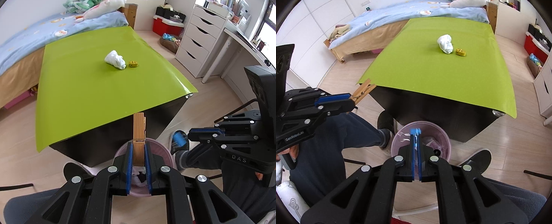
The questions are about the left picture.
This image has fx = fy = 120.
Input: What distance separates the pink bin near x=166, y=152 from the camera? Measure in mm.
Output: 397 mm
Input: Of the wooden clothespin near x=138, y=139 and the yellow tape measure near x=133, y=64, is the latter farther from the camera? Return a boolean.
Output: true
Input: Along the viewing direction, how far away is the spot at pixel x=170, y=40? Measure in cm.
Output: 124.3 cm
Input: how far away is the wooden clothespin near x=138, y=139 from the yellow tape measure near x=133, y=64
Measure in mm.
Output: 274 mm
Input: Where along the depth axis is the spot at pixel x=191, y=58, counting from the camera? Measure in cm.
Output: 98.2 cm
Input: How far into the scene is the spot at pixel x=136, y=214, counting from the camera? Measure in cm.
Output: 40.3 cm
